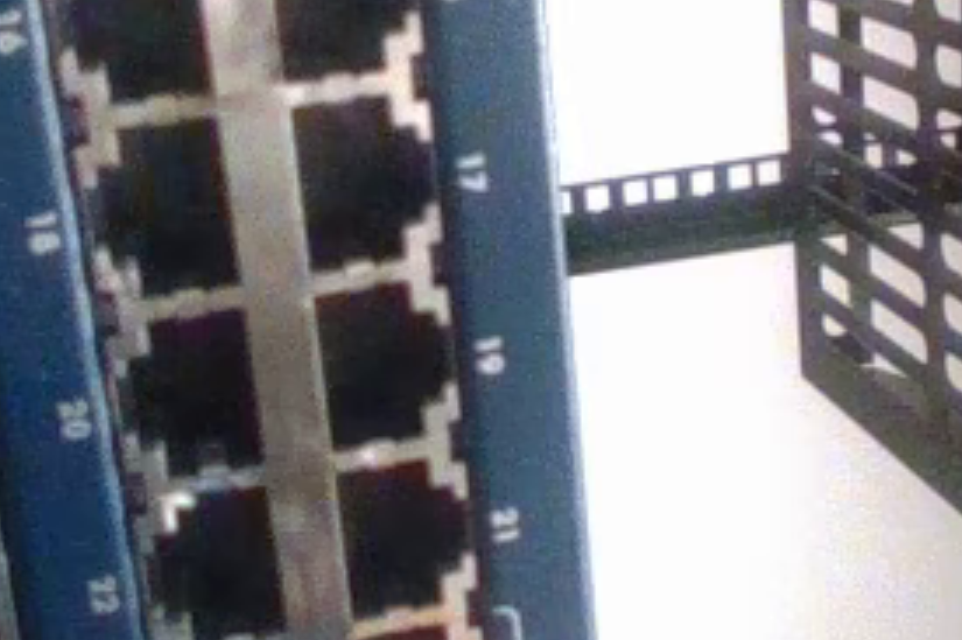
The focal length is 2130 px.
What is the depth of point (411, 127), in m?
0.15
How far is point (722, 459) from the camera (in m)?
2.93
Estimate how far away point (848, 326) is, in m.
0.58
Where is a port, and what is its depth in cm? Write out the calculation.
Pixel: (369, 173)
Opposite edges: (358, 104), (376, 260)
Size in pixels = √((376 − 358)² + (260 − 104)²) = 157 px
Physical size ≈ 1.2 cm
Distance from the camera = focal length × physical size ÷ size in pixels = 2130 × 1.2 ÷ 157 = 16.3 cm
